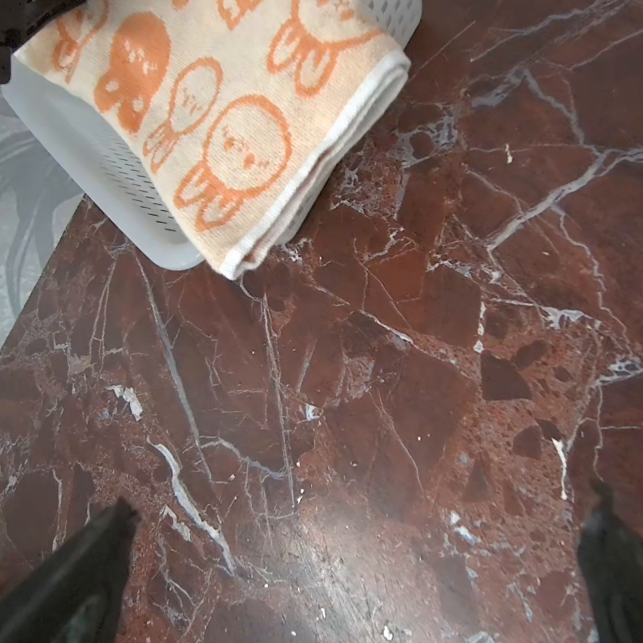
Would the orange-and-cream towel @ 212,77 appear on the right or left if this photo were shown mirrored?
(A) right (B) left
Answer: A
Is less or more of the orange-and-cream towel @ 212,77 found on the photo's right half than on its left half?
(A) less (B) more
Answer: A
